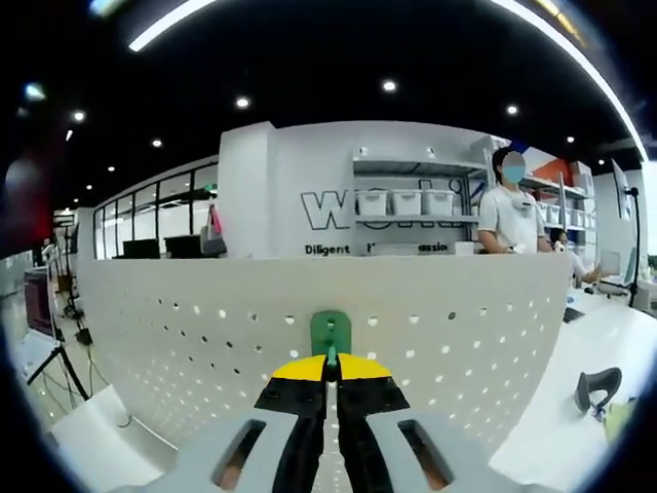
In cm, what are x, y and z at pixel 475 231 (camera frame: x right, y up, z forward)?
(176.2, 27.3, 223.2)

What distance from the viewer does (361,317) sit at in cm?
12.6

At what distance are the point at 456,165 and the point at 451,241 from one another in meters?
0.925

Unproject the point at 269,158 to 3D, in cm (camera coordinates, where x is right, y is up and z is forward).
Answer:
(-75.1, 114.4, 235.7)

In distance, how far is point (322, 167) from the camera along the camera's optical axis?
249.4 cm

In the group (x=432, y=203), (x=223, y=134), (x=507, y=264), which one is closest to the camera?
(x=507, y=264)

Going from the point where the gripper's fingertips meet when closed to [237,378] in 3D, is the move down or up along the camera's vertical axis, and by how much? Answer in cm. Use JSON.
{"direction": "down", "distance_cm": 4.6}

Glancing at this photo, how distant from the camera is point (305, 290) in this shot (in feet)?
0.419

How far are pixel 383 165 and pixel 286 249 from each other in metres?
1.475

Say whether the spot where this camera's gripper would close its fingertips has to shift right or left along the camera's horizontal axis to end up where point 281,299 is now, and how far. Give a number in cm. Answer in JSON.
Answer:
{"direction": "left", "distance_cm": 4.2}

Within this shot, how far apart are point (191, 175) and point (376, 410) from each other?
4.189 metres

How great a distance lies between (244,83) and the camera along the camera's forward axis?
1840 mm

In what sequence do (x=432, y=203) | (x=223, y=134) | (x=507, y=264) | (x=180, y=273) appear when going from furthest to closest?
1. (x=223, y=134)
2. (x=432, y=203)
3. (x=180, y=273)
4. (x=507, y=264)

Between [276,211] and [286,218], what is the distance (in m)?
0.164

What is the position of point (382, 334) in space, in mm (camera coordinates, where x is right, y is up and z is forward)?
(31, -50, 126)

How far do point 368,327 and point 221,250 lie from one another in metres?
2.588

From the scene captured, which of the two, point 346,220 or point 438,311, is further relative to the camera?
point 346,220

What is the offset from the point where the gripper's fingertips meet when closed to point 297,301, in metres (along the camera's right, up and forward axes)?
(-0.032, 0.026, 0.002)

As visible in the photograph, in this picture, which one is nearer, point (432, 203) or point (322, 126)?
point (432, 203)

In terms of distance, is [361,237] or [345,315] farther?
[361,237]

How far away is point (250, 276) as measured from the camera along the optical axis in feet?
0.430

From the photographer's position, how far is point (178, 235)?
3254mm

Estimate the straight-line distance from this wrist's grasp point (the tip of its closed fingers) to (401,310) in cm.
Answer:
3.8

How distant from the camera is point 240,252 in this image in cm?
238.8

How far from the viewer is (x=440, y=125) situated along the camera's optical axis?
2.304 metres

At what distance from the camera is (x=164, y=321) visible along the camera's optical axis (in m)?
0.148

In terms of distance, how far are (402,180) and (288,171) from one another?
1400 millimetres
